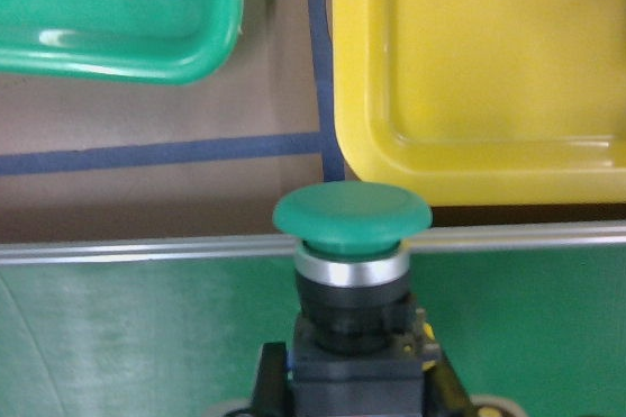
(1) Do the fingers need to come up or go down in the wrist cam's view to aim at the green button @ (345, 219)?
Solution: To line up on the green button @ (345, 219), the camera view shows the gripper should go up.
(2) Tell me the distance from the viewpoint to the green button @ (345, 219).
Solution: In camera coordinates, the green button @ (345, 219) has a depth of 125 millimeters.
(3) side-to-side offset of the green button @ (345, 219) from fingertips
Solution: Seen from the wrist camera, the green button @ (345, 219) is offset from the fingertips by 3 millimeters left.
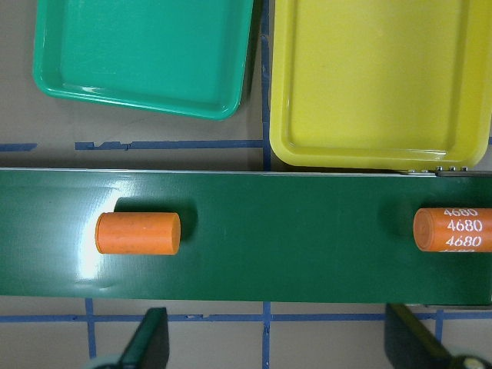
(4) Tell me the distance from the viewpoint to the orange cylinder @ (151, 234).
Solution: In camera coordinates, the orange cylinder @ (151, 234) has a depth of 372 millimeters.
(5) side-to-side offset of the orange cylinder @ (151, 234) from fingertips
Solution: Seen from the wrist camera, the orange cylinder @ (151, 234) is offset from the fingertips by 113 millimeters left.
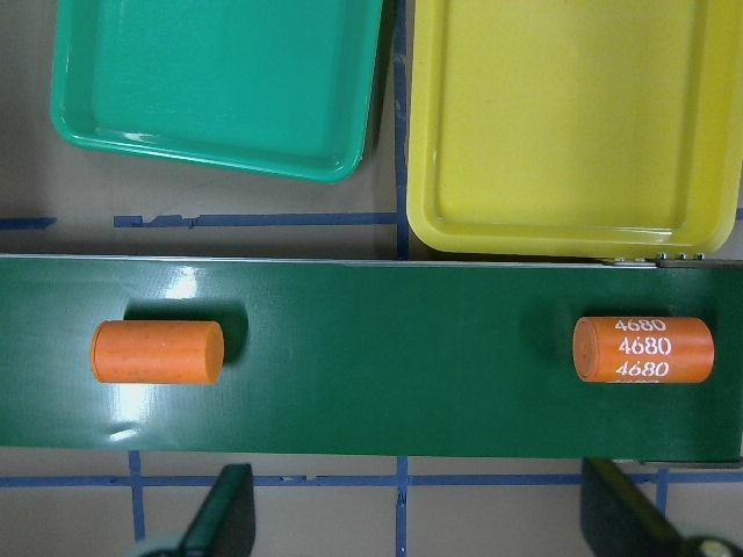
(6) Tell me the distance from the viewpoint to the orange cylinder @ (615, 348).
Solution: In camera coordinates, the orange cylinder @ (615, 348) has a depth of 371 millimeters.
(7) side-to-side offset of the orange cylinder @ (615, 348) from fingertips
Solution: Seen from the wrist camera, the orange cylinder @ (615, 348) is offset from the fingertips by 154 millimeters right.
